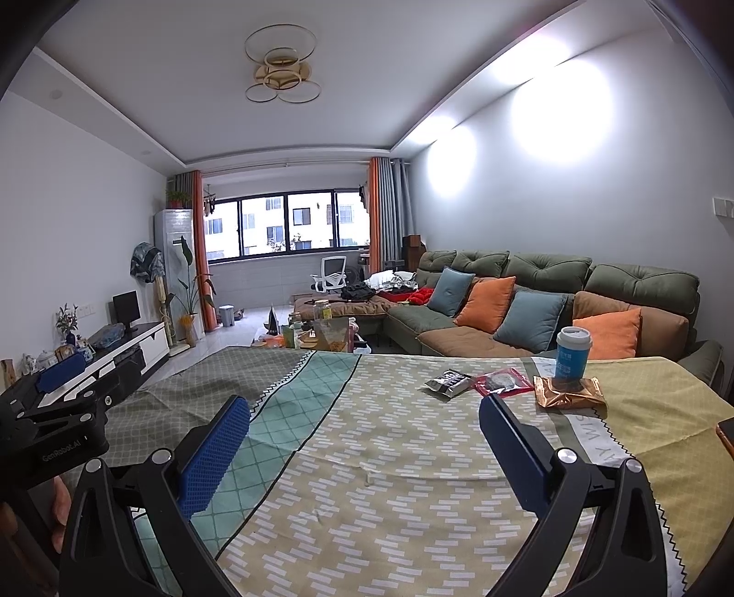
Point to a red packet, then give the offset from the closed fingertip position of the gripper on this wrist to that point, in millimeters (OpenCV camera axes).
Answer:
(502, 382), offset (196, 56, 227)

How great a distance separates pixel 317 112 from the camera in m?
2.213

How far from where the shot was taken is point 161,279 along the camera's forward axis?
2.582 meters

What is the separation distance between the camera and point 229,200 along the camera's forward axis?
171.62 inches

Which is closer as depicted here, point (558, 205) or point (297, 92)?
point (558, 205)

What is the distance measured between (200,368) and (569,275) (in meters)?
1.689

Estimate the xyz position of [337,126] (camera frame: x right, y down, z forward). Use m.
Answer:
(-0.283, -2.090, 2.604)

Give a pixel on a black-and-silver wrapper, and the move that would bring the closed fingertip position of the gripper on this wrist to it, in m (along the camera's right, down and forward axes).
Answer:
[448, 382], offset (0.115, 0.053, 0.234)

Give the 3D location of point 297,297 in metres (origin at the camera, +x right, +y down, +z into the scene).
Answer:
(-1.078, -0.314, 4.594)

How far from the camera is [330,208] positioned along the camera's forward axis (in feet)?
15.985

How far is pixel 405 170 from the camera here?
144.19 inches

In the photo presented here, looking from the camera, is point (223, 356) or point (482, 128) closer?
point (223, 356)

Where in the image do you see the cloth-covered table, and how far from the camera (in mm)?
[367, 441], 270 mm

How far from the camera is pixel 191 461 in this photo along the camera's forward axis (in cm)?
6.3

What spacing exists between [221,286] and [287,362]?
15.019ft

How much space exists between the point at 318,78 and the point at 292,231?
332.2cm

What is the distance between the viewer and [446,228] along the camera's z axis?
3.018 m

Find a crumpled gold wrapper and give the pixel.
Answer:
[569,393]

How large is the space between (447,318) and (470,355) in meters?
0.772

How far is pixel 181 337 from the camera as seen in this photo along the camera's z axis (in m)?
2.858

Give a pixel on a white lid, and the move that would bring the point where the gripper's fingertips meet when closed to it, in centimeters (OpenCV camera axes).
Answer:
(574, 336), offset (30.0, -0.8, 18.9)

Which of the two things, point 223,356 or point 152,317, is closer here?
point 223,356
